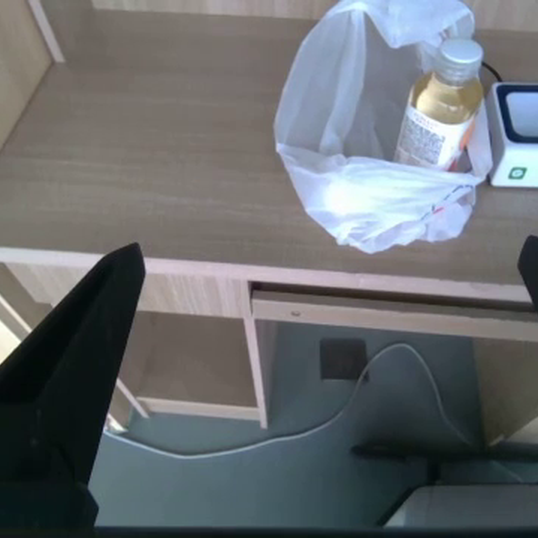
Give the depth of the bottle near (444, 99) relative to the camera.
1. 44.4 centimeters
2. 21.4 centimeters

1

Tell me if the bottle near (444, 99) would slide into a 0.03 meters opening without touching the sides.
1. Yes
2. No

2

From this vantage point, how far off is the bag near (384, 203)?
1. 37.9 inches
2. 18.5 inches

2

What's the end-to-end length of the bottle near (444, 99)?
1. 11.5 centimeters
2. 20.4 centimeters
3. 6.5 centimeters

1

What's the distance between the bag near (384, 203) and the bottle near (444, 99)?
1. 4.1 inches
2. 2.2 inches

1

